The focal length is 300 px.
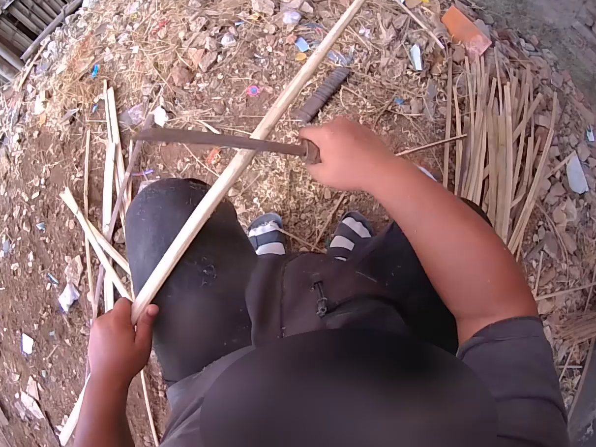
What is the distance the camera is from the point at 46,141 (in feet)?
2.840

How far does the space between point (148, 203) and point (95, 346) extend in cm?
21.5

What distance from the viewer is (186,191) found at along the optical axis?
395mm

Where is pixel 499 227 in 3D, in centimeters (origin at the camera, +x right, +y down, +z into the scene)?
(57.7, 1.5, 71.8)

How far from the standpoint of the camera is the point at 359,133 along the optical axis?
36.2 cm

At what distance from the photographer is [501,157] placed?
28.99 inches

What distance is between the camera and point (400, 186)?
1.072ft

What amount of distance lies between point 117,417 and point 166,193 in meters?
0.322

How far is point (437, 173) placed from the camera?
2.702ft

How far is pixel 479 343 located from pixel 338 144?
0.276 m

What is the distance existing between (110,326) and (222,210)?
0.734 ft

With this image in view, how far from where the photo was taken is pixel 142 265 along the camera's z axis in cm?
37.5

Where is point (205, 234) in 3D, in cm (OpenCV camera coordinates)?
(-12.3, 1.6, 39.3)

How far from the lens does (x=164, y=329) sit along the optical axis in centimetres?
39.0

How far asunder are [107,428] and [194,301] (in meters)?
0.224

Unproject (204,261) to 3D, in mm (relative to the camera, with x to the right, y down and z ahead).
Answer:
(-123, 51, 385)

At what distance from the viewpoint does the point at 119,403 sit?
0.290m
